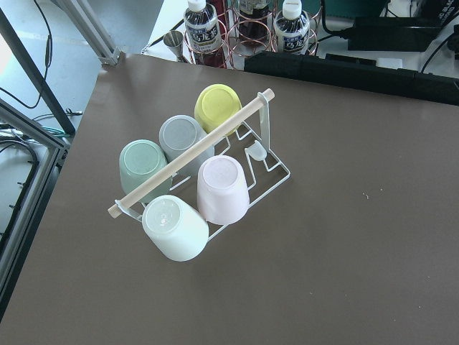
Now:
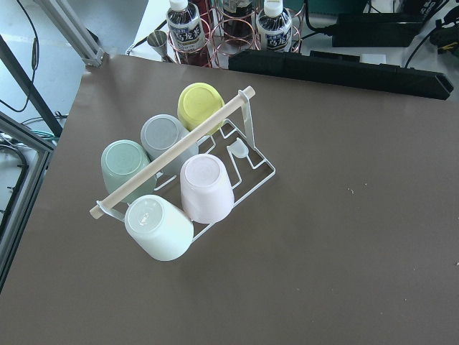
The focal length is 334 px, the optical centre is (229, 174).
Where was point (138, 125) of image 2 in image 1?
[154, 125]
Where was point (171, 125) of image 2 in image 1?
[190, 126]
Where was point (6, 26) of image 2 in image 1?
[18, 23]
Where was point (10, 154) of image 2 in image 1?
[21, 150]
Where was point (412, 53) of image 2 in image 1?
[428, 58]
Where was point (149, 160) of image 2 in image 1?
[167, 161]
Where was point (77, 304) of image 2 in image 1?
[90, 301]
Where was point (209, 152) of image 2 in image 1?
[224, 153]
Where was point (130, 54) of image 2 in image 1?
[145, 53]
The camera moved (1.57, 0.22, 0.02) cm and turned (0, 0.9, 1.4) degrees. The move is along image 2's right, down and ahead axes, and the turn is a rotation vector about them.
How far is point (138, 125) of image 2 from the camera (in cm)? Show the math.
In image 1: (154, 125)
Lens distortion: small
Corrected for the turn = (154, 125) rotated by (0, -0.9, -1.4) degrees = (147, 127)
Parallax in x = 147 − 138 = 9 px, too small to triangulate
Depth by eye ≈ 61.6 cm
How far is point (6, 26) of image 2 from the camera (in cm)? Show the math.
In image 1: (18, 23)
Lens distortion: small
Corrected for the turn = (18, 23) rotated by (0, -0.9, -1.4) degrees = (7, 27)
Parallax in x = 7 − 6 = 1 px, too small to triangulate
Depth by eye ≈ 190.9 cm
